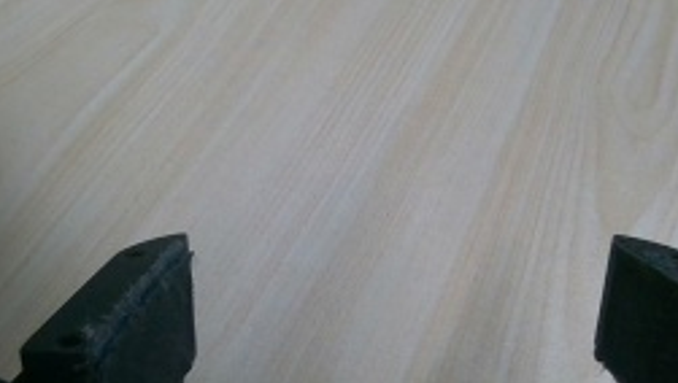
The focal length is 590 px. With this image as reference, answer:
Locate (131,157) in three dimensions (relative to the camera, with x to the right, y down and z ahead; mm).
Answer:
(-62, -10, 178)

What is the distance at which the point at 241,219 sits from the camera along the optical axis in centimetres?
16.5

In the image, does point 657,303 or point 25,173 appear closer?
point 657,303

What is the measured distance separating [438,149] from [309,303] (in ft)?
0.209

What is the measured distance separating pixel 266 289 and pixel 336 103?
2.70 inches

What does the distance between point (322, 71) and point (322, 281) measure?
78 millimetres

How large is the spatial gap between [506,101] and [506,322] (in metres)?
0.078

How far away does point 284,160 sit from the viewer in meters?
0.178

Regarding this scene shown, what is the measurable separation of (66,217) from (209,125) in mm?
50

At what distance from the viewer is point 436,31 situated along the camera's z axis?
0.693ft

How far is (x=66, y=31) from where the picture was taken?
0.212m

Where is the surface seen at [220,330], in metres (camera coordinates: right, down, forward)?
(-0.030, 0.035, 0.146)

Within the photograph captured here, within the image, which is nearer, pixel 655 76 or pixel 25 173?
pixel 25 173

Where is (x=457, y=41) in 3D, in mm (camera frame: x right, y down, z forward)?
(42, -52, 208)

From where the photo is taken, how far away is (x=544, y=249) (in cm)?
15.9

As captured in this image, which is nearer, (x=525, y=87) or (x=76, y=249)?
(x=76, y=249)

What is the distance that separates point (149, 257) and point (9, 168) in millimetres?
114

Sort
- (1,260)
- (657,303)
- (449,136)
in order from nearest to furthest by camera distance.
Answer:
(657,303), (1,260), (449,136)

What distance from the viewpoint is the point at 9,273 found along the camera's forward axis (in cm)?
15.5

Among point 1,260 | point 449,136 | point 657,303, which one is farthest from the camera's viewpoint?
point 449,136

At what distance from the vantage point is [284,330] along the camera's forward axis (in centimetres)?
14.6

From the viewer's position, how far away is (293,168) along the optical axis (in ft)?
0.576

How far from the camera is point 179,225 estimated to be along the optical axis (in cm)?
16.4
